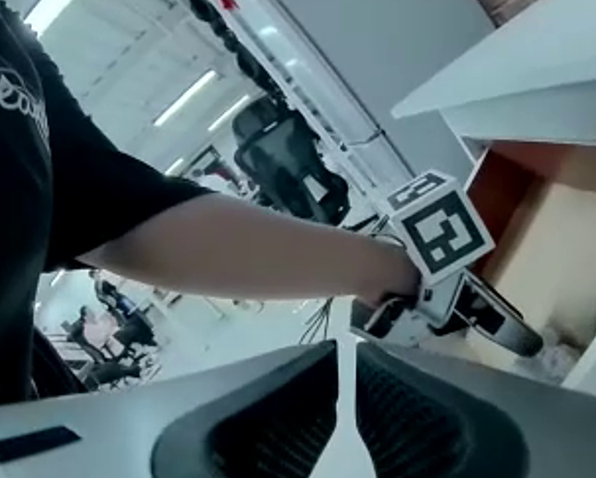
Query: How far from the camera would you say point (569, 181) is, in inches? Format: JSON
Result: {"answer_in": 11.7}
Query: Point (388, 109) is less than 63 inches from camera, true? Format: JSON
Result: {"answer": true}
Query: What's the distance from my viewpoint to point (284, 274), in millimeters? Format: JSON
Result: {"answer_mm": 261}
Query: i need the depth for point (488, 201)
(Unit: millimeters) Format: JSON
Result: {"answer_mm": 400}
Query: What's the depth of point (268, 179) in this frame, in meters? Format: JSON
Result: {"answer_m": 1.832}
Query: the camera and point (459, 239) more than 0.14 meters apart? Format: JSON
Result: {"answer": true}
